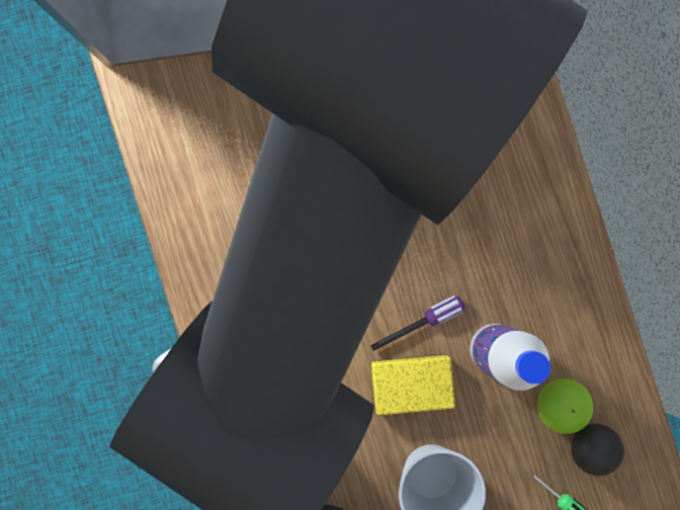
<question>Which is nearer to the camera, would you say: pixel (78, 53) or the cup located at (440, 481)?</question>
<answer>The cup located at (440, 481).</answer>
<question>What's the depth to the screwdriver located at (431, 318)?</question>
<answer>90.2 cm.</answer>
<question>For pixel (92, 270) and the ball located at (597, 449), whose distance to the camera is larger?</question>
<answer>Pixel (92, 270).</answer>
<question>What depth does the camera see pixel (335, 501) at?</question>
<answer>91.7 cm.</answer>
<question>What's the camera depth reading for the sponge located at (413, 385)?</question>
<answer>89.0 cm.</answer>
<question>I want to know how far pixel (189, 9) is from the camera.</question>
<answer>91.5 cm.</answer>
